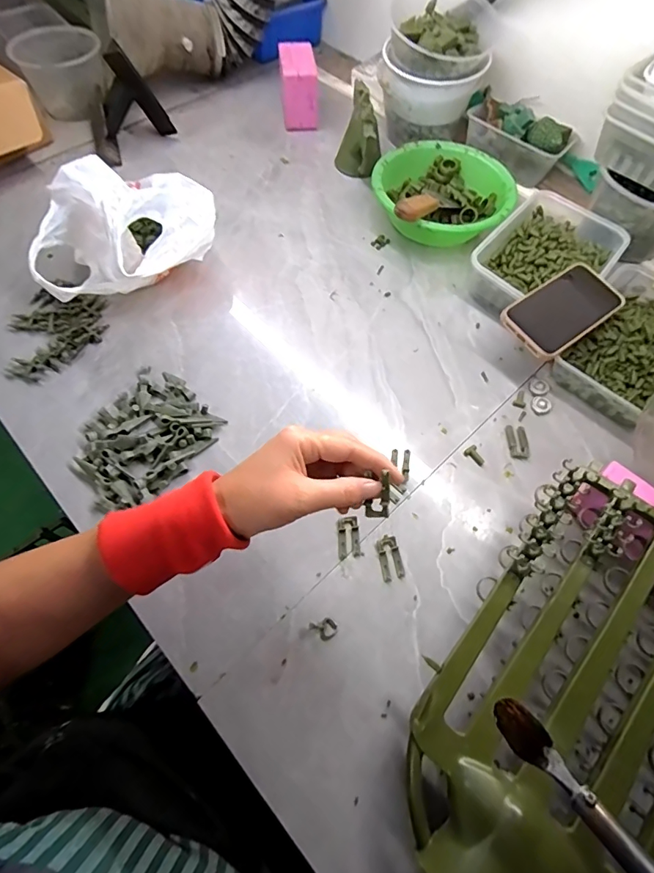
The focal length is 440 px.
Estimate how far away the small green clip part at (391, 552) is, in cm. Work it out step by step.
Opposite edges: (387, 534), (398, 579)
Physical size ≈ 4.5 cm
Size in pixels = √((398 - 387)² + (579 - 534)²) = 46 px
Depth = focal length × physical size / size in pixels = 440 × 4.5 / 46 = 43.0 cm
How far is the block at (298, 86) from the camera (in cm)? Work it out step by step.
Opposite edges: (296, 42), (303, 130)
Physical size ≈ 15.6 cm
Size in pixels = √((303 - 296)² + (130 - 42)²) = 88 px
Depth = focal length × physical size / size in pixels = 440 × 15.6 / 88 = 78.0 cm
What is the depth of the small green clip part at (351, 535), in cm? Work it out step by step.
Opposite edges: (349, 516), (355, 557)
Physical size ≈ 4.2 cm
Size in pixels = √((355 - 349)² + (557 - 516)²) = 41 px
Depth = focal length × physical size / size in pixels = 440 × 4.2 / 41 = 45.1 cm
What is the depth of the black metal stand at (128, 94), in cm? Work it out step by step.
Opposite edges: (111, 42), (173, 135)
Physical size ≈ 17.8 cm
Size in pixels = √((173 - 111)² + (135 - 42)²) = 112 px
Depth = focal length × physical size / size in pixels = 440 × 17.8 / 112 = 69.9 cm
